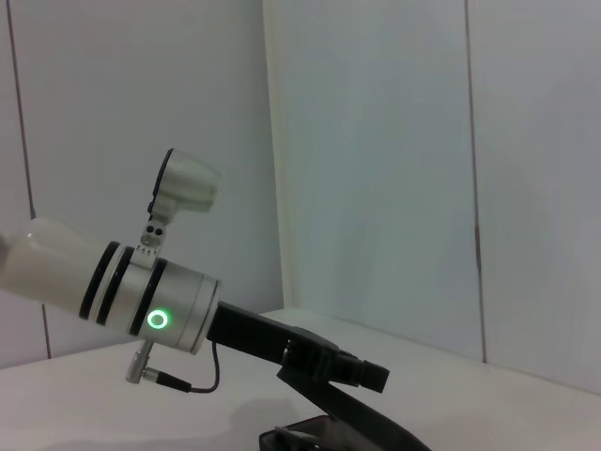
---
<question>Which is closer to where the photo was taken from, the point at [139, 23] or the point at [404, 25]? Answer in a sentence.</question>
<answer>Between the point at [139, 23] and the point at [404, 25], the lens is nearest to the point at [404, 25].</answer>
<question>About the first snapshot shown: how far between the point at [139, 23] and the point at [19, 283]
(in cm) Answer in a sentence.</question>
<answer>The Euclidean distance from the point at [139, 23] to the point at [19, 283] measures 56.1 centimetres.</answer>
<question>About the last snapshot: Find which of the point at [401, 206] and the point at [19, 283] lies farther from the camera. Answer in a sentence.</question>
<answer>Ranking the point at [401, 206] and the point at [19, 283] by depth, the farther comes out as the point at [401, 206].</answer>
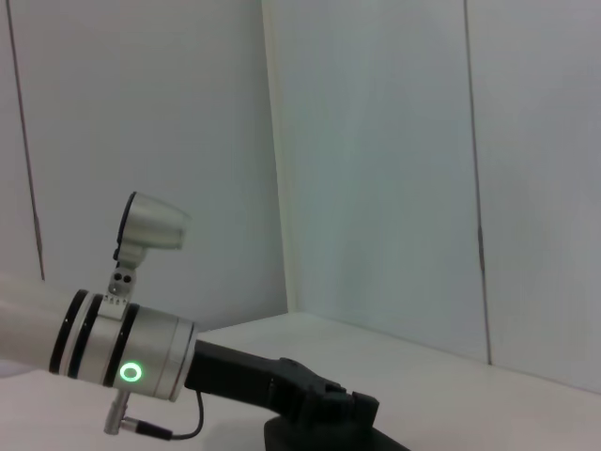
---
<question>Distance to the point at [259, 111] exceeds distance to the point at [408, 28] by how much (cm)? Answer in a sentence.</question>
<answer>Depth-wise, the point at [259, 111] exceeds the point at [408, 28] by 26.1 centimetres.</answer>
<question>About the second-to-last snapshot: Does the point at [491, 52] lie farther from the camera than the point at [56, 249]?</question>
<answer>yes</answer>
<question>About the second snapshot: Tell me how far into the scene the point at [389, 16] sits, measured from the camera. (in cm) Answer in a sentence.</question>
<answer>From the lens, the point at [389, 16] is about 69.8 centimetres away.</answer>
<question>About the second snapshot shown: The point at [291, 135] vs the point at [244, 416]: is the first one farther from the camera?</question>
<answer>yes</answer>
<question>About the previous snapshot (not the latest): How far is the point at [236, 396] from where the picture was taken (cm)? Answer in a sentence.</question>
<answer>The camera is separated from the point at [236, 396] by 59.9 centimetres.</answer>
